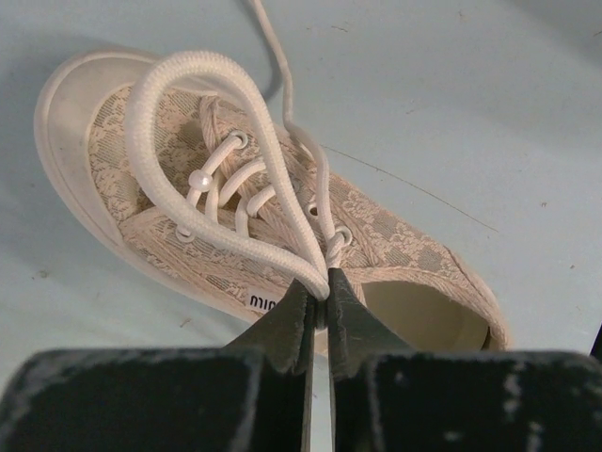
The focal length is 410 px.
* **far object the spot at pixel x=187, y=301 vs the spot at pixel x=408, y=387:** spot at pixel x=187, y=301
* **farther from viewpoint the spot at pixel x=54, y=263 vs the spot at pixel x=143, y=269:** spot at pixel x=54, y=263
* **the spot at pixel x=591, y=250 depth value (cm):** 24.8
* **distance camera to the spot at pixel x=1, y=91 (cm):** 21.9
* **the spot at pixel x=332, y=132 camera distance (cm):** 23.3
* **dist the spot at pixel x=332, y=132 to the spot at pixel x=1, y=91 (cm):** 17.4
